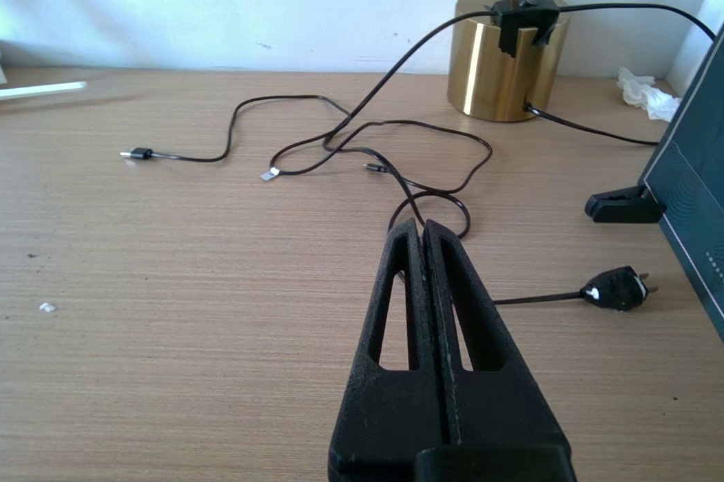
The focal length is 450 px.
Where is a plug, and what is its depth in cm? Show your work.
Pixel: (616, 290)
Edge pixels: (589, 302), (646, 278)
Apparent size = sqrt((646 - 589)^2 + (302 - 278)^2) = 62 px
True size: about 5.0 cm
Distance from the camera = focal length * true size / apparent size = 450 * 5.0 / 62 = 36.3 cm
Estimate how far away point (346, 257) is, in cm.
37.2
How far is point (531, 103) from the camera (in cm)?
49.8
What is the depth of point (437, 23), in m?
0.544
